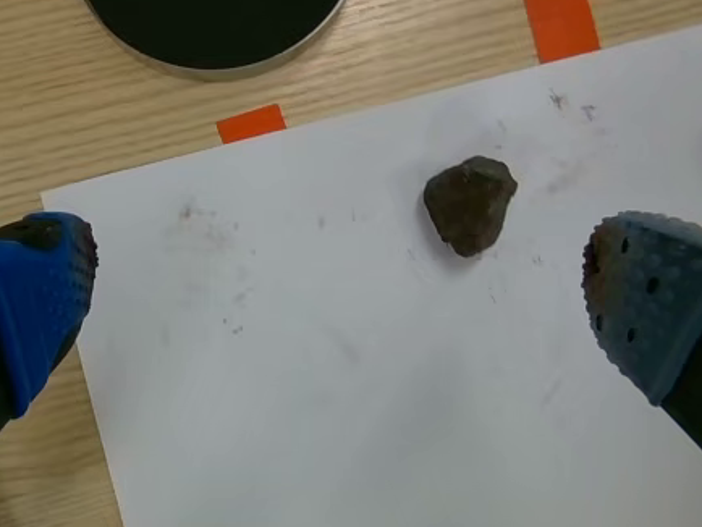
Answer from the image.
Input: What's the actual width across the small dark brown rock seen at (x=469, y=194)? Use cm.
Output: 2.5 cm
